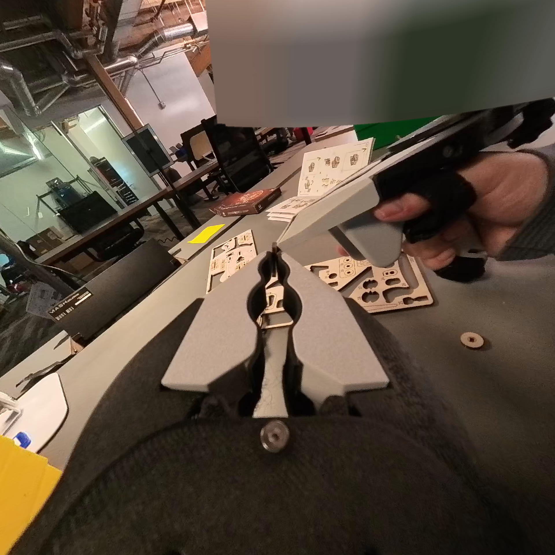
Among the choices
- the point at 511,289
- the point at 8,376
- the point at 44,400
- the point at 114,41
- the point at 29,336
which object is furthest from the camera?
the point at 114,41

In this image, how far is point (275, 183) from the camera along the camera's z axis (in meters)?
0.67

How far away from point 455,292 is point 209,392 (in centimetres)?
19.9

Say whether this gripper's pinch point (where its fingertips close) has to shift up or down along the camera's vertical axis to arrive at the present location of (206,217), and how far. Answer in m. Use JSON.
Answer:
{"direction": "up", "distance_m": 0.940}

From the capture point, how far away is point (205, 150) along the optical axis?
8.372 ft

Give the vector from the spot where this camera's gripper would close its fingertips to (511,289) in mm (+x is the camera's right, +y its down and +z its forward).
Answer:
(166, 24, 14)

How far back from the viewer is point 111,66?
396.6cm

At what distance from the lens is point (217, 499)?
42mm

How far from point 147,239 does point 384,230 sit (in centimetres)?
500.8

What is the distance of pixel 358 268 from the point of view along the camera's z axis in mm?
247

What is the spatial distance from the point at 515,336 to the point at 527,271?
61 mm

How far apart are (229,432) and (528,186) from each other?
0.18 meters

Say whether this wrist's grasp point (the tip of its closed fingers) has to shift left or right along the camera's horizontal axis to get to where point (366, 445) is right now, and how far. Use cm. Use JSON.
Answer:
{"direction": "right", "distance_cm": 1.9}

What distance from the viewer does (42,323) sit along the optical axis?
10.330 ft

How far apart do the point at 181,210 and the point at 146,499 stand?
284.0cm

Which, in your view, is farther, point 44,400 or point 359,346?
point 44,400

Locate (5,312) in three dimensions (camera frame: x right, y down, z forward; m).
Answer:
(-5.535, 0.703, 4.736)

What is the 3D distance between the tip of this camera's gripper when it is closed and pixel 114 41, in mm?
5595

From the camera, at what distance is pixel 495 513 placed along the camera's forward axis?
43 mm

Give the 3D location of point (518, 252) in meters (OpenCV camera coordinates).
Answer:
(0.150, -0.016, 0.145)

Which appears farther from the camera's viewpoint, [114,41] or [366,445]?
[114,41]

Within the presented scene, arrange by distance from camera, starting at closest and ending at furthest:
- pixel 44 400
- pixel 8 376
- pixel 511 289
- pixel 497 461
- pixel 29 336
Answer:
1. pixel 497 461
2. pixel 511 289
3. pixel 44 400
4. pixel 8 376
5. pixel 29 336

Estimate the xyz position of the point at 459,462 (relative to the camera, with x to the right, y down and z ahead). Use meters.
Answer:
(0.039, 0.040, 0.050)

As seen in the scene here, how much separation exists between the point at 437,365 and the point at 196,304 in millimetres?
153

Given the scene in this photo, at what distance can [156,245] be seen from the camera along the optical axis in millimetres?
563

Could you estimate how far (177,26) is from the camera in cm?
452.0

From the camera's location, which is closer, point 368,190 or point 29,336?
point 368,190
